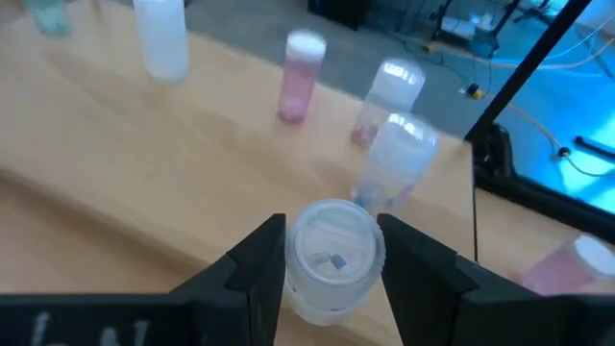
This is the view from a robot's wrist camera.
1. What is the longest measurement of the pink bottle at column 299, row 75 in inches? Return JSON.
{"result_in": 2.7}
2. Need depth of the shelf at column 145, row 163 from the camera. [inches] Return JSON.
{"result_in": 7.7}
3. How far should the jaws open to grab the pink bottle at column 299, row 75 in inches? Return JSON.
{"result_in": 1.0}
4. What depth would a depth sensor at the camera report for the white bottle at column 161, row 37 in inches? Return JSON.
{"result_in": 9.0}
